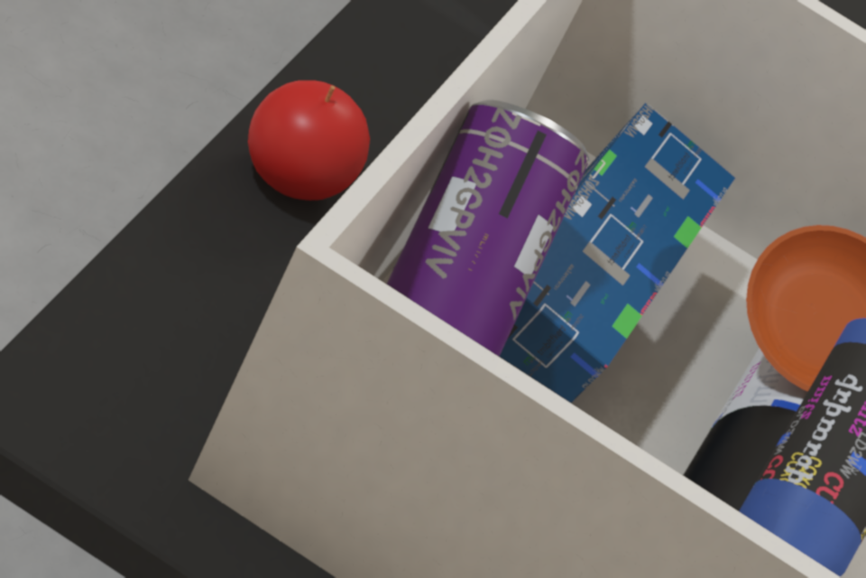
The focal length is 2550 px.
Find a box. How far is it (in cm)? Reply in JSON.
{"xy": [613, 252], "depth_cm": 135.4}
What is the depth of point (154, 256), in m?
1.343
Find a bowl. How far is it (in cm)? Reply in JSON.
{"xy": [806, 297], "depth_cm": 134.0}
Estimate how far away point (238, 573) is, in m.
1.219
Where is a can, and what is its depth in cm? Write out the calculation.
Pixel: (490, 220)
Edges: (430, 193), (548, 249)
Size in pixels = √((548 - 430)² + (249 - 193)²) = 131 px
Physical size ≈ 6.5 cm
Depth = focal length × physical size / size in pixels = 2550 × 6.5 / 131 = 126.5 cm
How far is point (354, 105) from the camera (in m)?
1.394
